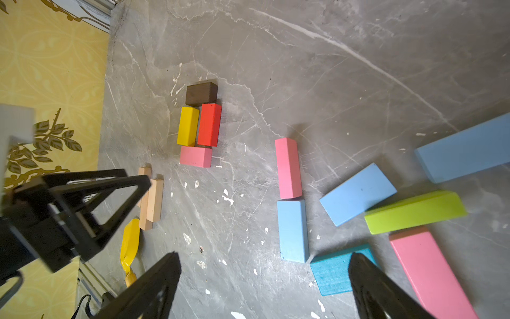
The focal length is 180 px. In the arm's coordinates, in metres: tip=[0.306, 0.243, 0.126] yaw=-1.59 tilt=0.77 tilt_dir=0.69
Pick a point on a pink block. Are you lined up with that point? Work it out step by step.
Pink block: pixel (440, 293)
Going straight down, the gripper lands at: (319, 220)
Offset right in the picture: about 0.091 m
Offset up in the picture: about -0.037 m
Picture right, in the arm's axes = (cos(yaw), sin(yaw)) = (cos(-1.59), sin(-1.59)) = (-0.019, -1.000)
Picture up, in the arm's axes = (-sin(yaw), cos(yaw)) = (1.000, -0.019)
Move = offset right * picture right + offset up * picture up = 0.091 * (-0.019, -1.000) + (-0.037) * (1.000, -0.019) = (-0.039, -0.090) m
New position = tip + move = (0.306, 0.243) + (-0.039, -0.090) = (0.267, 0.153) m
Distance to move = sqrt((-0.039)^2 + (-0.090)^2) = 0.098 m
Lined up (within 0.02 m)? 0.098 >= 0.02, so no
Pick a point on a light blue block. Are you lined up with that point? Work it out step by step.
Light blue block: pixel (367, 187)
Going straight down, the gripper lands at: (319, 220)
Offset right in the picture: about 0.047 m
Offset up in the picture: about 0.035 m
Picture right, in the arm's axes = (cos(yaw), sin(yaw)) = (cos(-1.59), sin(-1.59)) = (-0.019, -1.000)
Picture up, in the arm's axes = (-sin(yaw), cos(yaw)) = (1.000, -0.019)
Move = offset right * picture right + offset up * picture up = 0.047 * (-0.019, -1.000) + 0.035 * (1.000, -0.019) = (0.034, -0.048) m
New position = tip + move = (0.306, 0.243) + (0.034, -0.048) = (0.340, 0.195) m
Distance to move = sqrt(0.034^2 + (-0.048)^2) = 0.059 m
Lined up (within 0.02 m)? 0.059 >= 0.02, so no
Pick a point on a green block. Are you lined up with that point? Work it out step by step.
Green block: pixel (436, 206)
Going straight down, the gripper lands at: (319, 220)
Offset right in the picture: about 0.090 m
Offset up in the picture: about 0.025 m
Picture right, in the arm's axes = (cos(yaw), sin(yaw)) = (cos(-1.59), sin(-1.59)) = (-0.019, -1.000)
Picture up, in the arm's axes = (-sin(yaw), cos(yaw)) = (1.000, -0.019)
Move = offset right * picture right + offset up * picture up = 0.090 * (-0.019, -1.000) + 0.025 * (1.000, -0.019) = (0.023, -0.090) m
New position = tip + move = (0.306, 0.243) + (0.023, -0.090) = (0.329, 0.153) m
Distance to move = sqrt(0.023^2 + (-0.090)^2) = 0.093 m
Lined up (within 0.02 m)? 0.093 >= 0.02, so no
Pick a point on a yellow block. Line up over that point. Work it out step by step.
Yellow block: pixel (188, 124)
Going straight down, the gripper lands at: (319, 220)
Offset right in the picture: about -0.203 m
Offset up in the picture: about 0.124 m
Picture right, in the arm's axes = (cos(yaw), sin(yaw)) = (cos(-1.59), sin(-1.59)) = (-0.019, -1.000)
Picture up, in the arm's axes = (-sin(yaw), cos(yaw)) = (1.000, -0.019)
Move = offset right * picture right + offset up * picture up = -0.203 * (-0.019, -1.000) + 0.124 * (1.000, -0.019) = (0.128, 0.201) m
New position = tip + move = (0.306, 0.243) + (0.128, 0.201) = (0.434, 0.444) m
Distance to move = sqrt(0.128^2 + 0.201^2) = 0.238 m
Already lined up (within 0.02 m)? 0.238 >= 0.02, so no
